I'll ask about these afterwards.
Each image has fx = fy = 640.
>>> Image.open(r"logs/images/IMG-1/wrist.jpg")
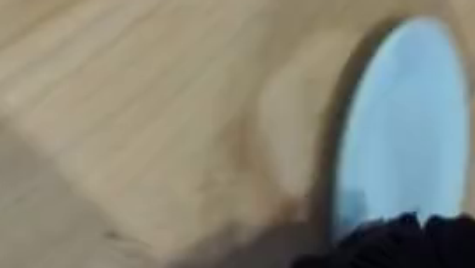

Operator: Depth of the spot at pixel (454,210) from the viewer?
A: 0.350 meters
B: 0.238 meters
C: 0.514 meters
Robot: B
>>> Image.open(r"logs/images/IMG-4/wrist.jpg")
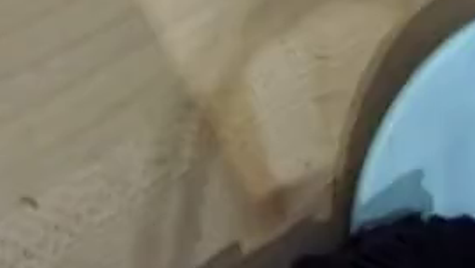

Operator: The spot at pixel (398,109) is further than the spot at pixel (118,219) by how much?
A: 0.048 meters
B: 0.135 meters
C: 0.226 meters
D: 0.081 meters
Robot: A
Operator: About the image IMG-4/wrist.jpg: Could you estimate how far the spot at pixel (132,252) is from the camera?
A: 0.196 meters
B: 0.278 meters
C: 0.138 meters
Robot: C
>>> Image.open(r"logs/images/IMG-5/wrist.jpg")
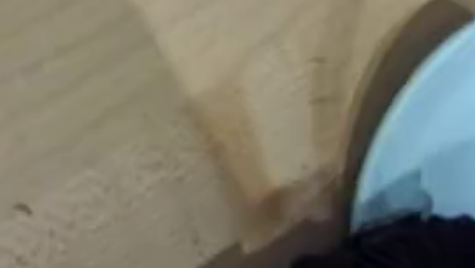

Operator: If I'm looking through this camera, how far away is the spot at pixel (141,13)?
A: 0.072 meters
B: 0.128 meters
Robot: B
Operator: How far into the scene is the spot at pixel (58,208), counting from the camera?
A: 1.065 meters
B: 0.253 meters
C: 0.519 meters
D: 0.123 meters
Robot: D
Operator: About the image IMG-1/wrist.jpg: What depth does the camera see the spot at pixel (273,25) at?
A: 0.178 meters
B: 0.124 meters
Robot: A
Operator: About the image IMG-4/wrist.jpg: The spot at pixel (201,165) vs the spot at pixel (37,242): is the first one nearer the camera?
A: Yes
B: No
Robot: B
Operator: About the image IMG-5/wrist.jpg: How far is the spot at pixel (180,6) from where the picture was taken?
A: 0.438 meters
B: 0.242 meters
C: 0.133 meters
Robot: C
